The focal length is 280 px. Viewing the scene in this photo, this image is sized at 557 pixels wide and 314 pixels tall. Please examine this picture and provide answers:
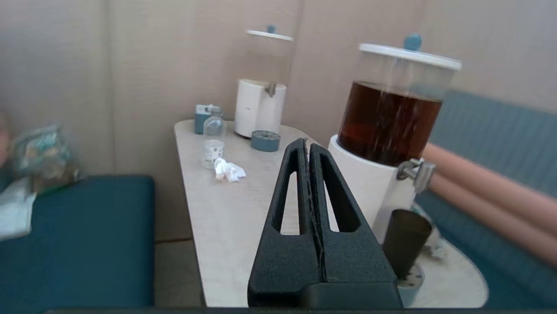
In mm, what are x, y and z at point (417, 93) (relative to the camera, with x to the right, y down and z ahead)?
(253, -122, 513)

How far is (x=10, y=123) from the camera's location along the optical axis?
1.095 meters

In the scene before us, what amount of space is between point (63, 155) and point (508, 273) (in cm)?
188.9

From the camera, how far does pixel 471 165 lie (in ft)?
4.095

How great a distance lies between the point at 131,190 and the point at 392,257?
3.642ft

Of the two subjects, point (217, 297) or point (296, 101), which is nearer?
point (217, 297)

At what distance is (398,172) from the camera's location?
21.59 inches

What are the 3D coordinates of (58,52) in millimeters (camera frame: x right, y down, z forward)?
(-830, -405, 1051)

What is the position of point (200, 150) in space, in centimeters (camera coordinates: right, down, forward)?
(-29.2, -3.6, 104.5)

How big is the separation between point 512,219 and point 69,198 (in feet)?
5.722

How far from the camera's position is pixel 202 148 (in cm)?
107.5

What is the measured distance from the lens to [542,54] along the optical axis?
1079 millimetres

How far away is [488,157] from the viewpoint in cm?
123.0

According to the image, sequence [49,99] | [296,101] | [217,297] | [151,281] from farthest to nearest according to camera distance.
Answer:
[296,101], [49,99], [151,281], [217,297]

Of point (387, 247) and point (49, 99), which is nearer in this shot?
point (387, 247)

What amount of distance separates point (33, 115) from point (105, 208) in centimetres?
47.7

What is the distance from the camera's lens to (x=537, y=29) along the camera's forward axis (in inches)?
43.04

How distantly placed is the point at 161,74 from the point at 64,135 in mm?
482

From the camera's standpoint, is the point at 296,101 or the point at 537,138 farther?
the point at 296,101

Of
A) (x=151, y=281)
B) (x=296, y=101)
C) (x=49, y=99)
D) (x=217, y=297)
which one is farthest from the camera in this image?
(x=296, y=101)

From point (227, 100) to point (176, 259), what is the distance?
0.898 metres

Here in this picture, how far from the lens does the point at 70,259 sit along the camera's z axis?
2.769ft

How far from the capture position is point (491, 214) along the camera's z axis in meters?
1.156
